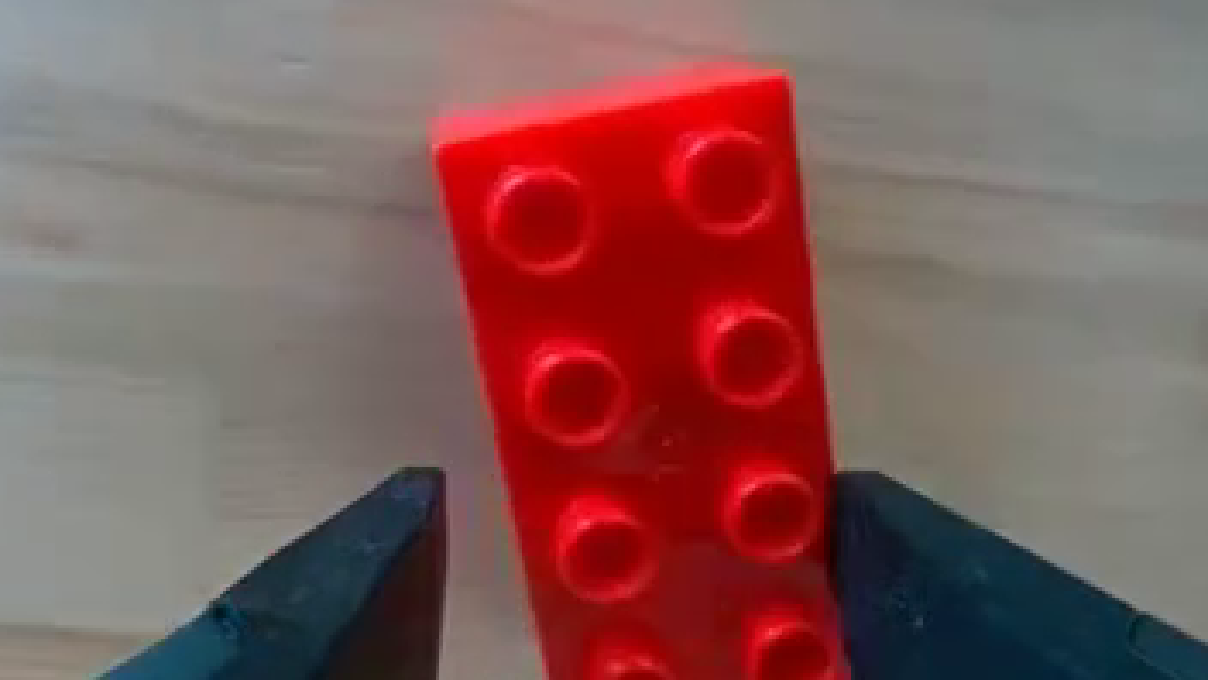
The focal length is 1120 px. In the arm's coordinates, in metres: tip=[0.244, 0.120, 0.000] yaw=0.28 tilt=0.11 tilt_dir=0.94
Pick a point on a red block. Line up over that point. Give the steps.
Red block: pixel (622, 190)
Spot straight below the gripper: (659, 527)
Offset right in the image ≈ -0.004 m
Offset up in the image ≈ 0.033 m
Image right, in the arm's axes = (cos(yaw), sin(yaw)) = (cos(0.28), sin(0.28)) = (0.961, 0.276)
Image up, in the arm's axes = (-sin(yaw), cos(yaw)) = (-0.276, 0.961)
Move = offset right × image right + offset up × image up = -0.004 × (0.961, 0.276) + 0.033 × (-0.276, 0.961) = (-0.013, 0.031) m
Goal = tip + move = (0.244, 0.120) + (-0.013, 0.031) = (0.231, 0.151) m
Distance to move = √((-0.013)² + 0.031²) = 0.034 m
Lined up already (within 0.02 m)? 0.034 ≥ 0.02, so no
